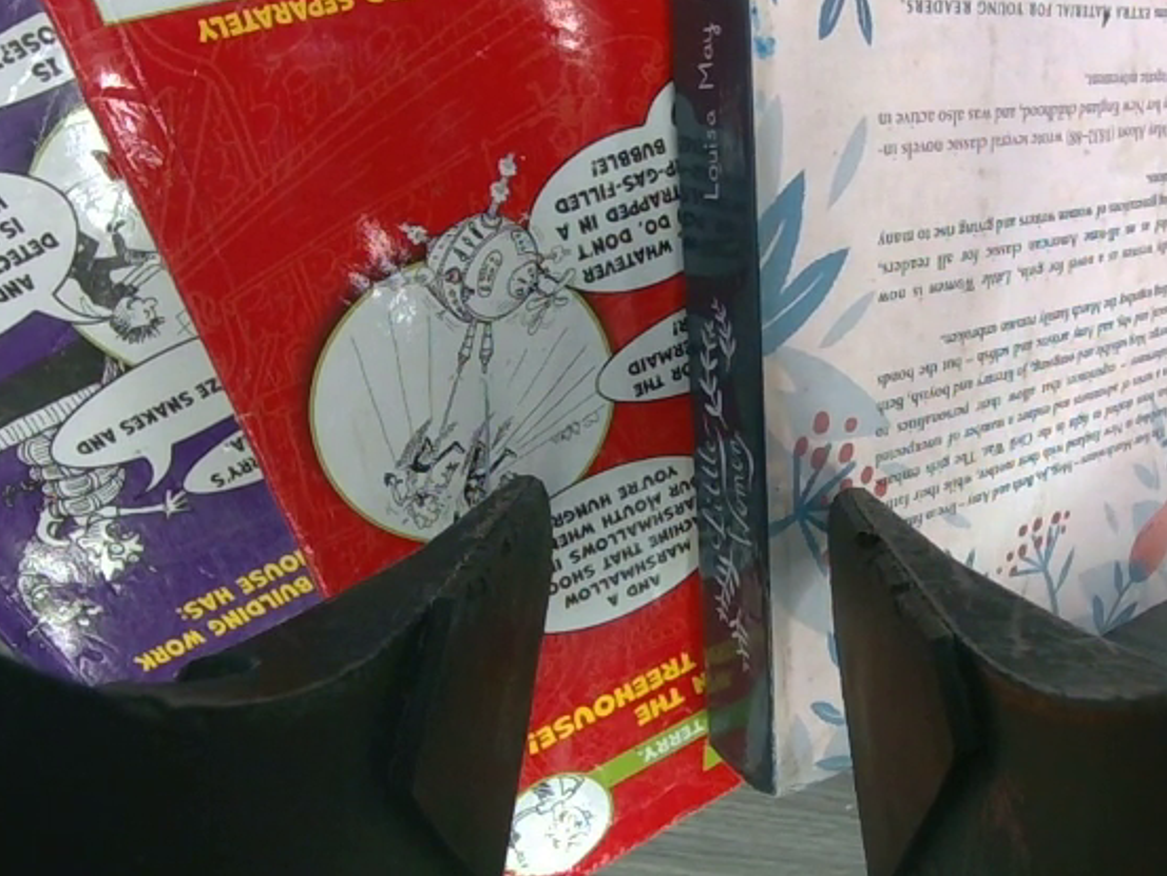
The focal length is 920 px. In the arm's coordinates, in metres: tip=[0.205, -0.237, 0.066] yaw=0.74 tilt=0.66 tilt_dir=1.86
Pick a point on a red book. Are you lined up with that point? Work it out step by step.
Red book: at (372, 51)
Going straight down, the gripper lands at: (664, 483)
Offset right in the image ≈ -0.042 m
Offset up in the image ≈ 0.070 m
Image right, in the arm's axes = (cos(yaw), sin(yaw)) = (cos(0.74), sin(0.74)) = (0.738, 0.674)
Image up, in the arm's axes = (-sin(yaw), cos(yaw)) = (-0.674, 0.738)
Move = offset right × image right + offset up × image up = -0.042 × (0.738, 0.674) + 0.070 × (-0.674, 0.738) = (-0.078, 0.023) m
New position = tip + move = (0.205, -0.237) + (-0.078, 0.023) = (0.127, -0.214) m
Length of the move = √((-0.078)² + 0.023²) = 0.081 m
Lined up (within 0.02 m)? 0.081 ≥ 0.02, so no
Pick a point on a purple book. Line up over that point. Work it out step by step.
Purple book: at (17, 412)
Going straight down, the gripper lands at: (664, 483)
Offset right in the image ≈ -0.102 m
Offset up in the image ≈ 0.016 m
Image right, in the arm's axes = (cos(yaw), sin(yaw)) = (cos(0.74), sin(0.74)) = (0.738, 0.674)
Image up, in the arm's axes = (-sin(yaw), cos(yaw)) = (-0.674, 0.738)
Move = offset right × image right + offset up × image up = -0.102 × (0.738, 0.674) + 0.016 × (-0.674, 0.738) = (-0.086, -0.057) m
New position = tip + move = (0.205, -0.237) + (-0.086, -0.057) = (0.119, -0.294) m
Length of the move = √((-0.086)² + (-0.057)²) = 0.103 m
Lined up before moving (within 0.02 m)? 0.103 ≥ 0.02, so no
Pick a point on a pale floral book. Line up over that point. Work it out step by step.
Pale floral book: at (976, 58)
Going straight down, the gripper lands at: (664, 483)
Offset right in the image ≈ 0.049 m
Offset up in the image ≈ 0.070 m
Image right, in the arm's axes = (cos(yaw), sin(yaw)) = (cos(0.74), sin(0.74)) = (0.738, 0.674)
Image up, in the arm's axes = (-sin(yaw), cos(yaw)) = (-0.674, 0.738)
Move = offset right × image right + offset up × image up = 0.049 × (0.738, 0.674) + 0.070 × (-0.674, 0.738) = (-0.011, 0.085) m
New position = tip + move = (0.205, -0.237) + (-0.011, 0.085) = (0.194, -0.152) m
Length of the move = √((-0.011)² + 0.085²) = 0.086 m
Lined up before moving (within 0.02 m)? 0.086 ≥ 0.02, so no
